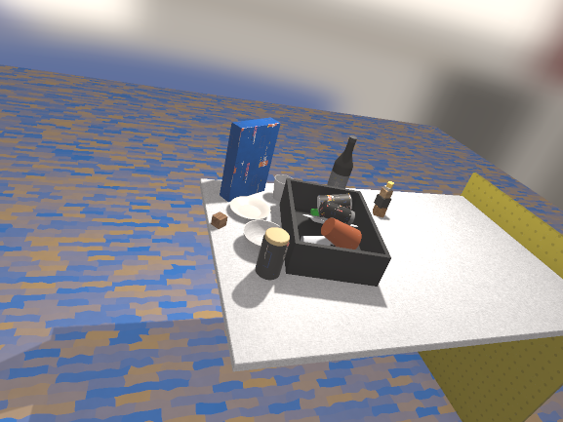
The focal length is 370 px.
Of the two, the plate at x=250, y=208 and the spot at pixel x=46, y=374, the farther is the spot at pixel x=46, y=374.
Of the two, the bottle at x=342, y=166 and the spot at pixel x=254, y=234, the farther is the bottle at x=342, y=166.
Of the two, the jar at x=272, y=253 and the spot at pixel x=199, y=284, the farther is the spot at pixel x=199, y=284.
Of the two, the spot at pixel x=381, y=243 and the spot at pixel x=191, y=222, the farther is the spot at pixel x=191, y=222.
